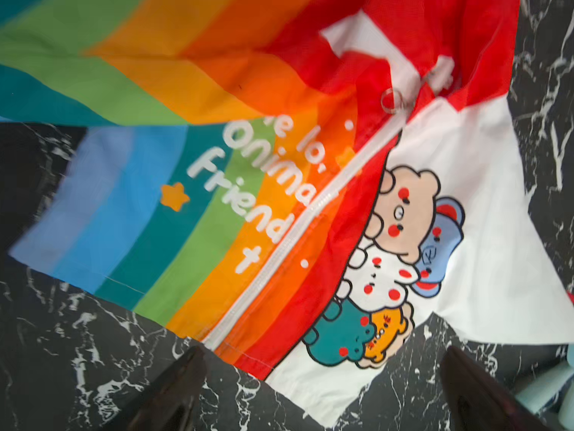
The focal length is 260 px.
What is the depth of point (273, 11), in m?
0.200
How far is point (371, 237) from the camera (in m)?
0.266
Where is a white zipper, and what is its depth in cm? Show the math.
Location: (395, 124)
Opposite edges: (205, 345), (403, 109)
Size in pixels = sqrt((403 - 205)^2 + (345 - 109)^2) = 308 px
True size: about 29.7 cm
Depth = focal length * true size / size in pixels = 260 * 29.7 / 308 = 25.1 cm
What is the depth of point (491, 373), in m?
0.364
